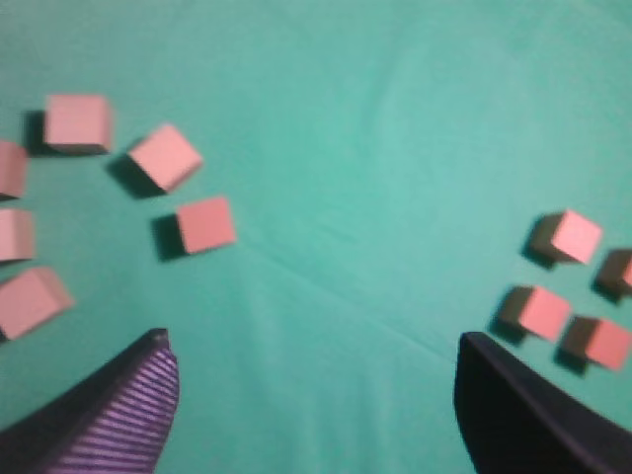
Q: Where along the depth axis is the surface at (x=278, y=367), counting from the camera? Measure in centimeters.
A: 33 centimeters
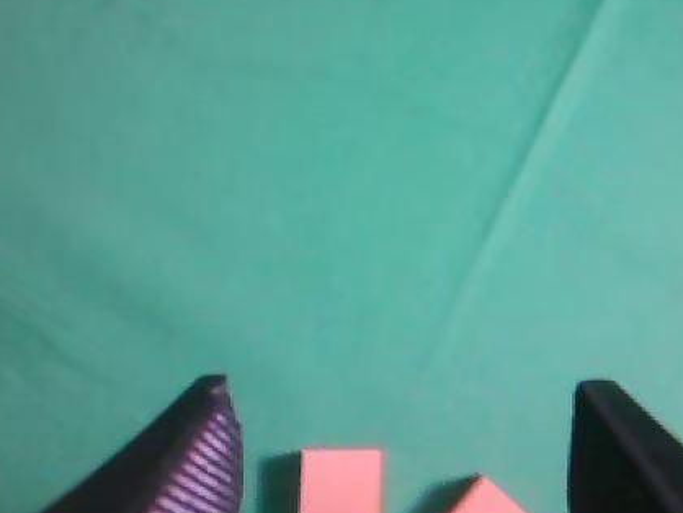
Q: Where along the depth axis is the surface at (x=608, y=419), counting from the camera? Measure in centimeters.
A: 10 centimeters
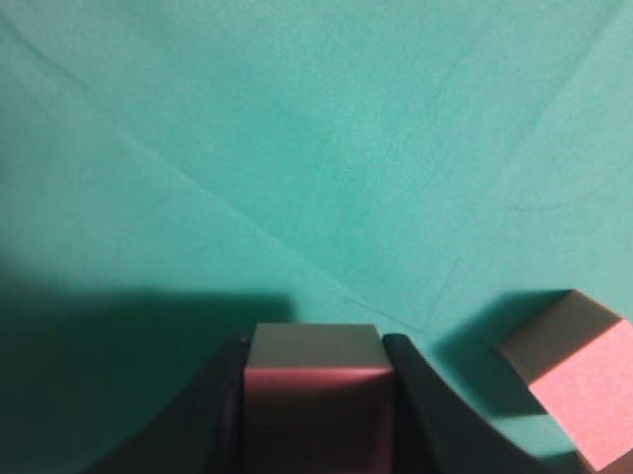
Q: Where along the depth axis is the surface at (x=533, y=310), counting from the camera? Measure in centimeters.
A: 16 centimeters
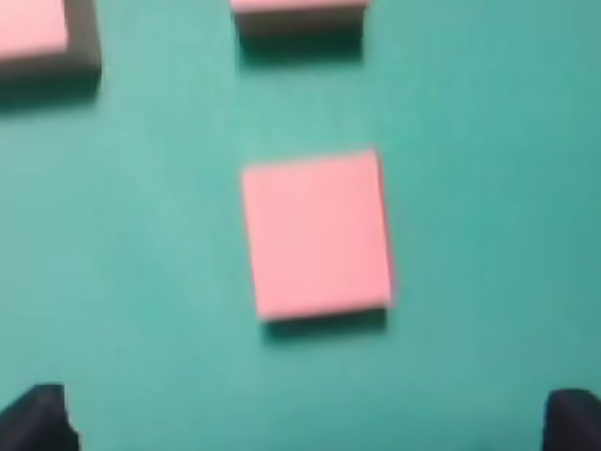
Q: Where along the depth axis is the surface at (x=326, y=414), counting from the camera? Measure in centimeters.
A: 21 centimeters
